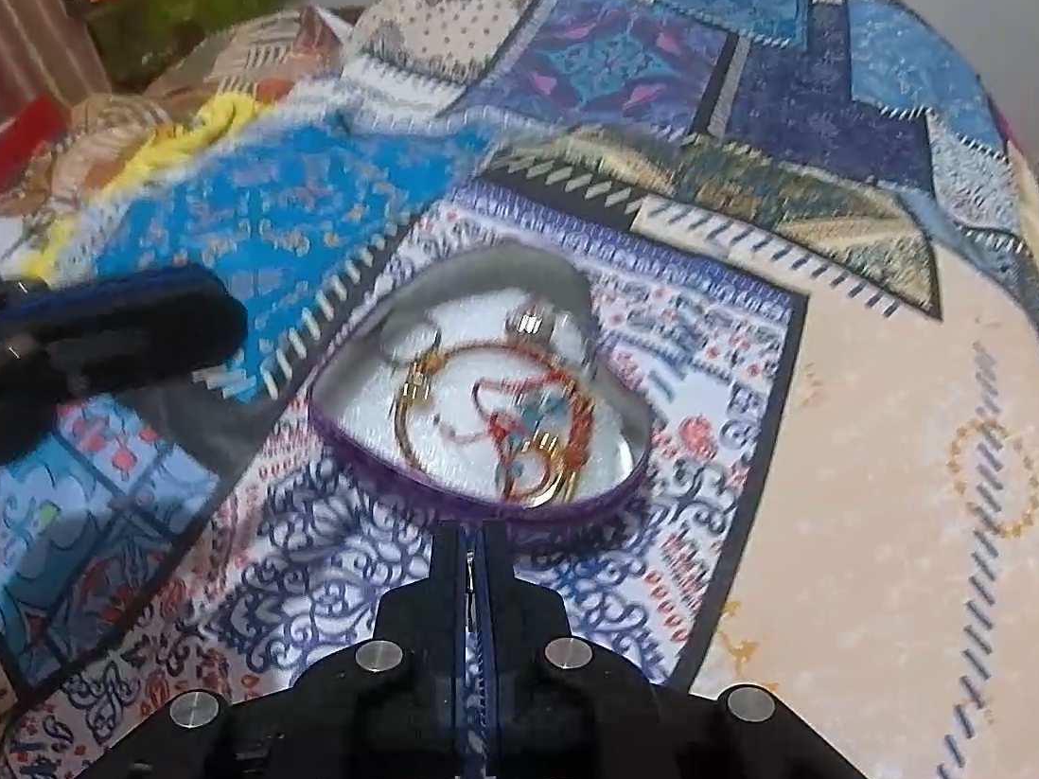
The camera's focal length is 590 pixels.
Input: Give me the width of the purple heart-shaped jewelry box, please. In inches, please.
Output: 3 in
Input: What's the camera depth reading for the purple heart-shaped jewelry box? In inches, please.
Output: 6 in
